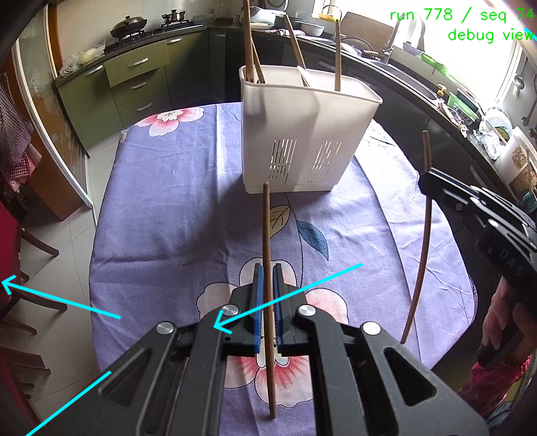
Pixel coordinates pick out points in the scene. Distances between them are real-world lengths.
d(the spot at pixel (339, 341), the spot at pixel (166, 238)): 9.0in
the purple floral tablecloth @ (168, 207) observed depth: 10.0in
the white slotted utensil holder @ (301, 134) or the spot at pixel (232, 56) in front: the white slotted utensil holder @ (301, 134)
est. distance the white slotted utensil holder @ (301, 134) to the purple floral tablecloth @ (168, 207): 7.6in
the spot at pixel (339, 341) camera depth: 2.4in
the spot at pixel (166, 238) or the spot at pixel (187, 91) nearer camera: the spot at pixel (166, 238)
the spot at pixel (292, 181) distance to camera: 10.3in
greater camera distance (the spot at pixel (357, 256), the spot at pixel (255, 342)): the spot at pixel (357, 256)
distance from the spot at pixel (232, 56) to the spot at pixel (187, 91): 22.8in
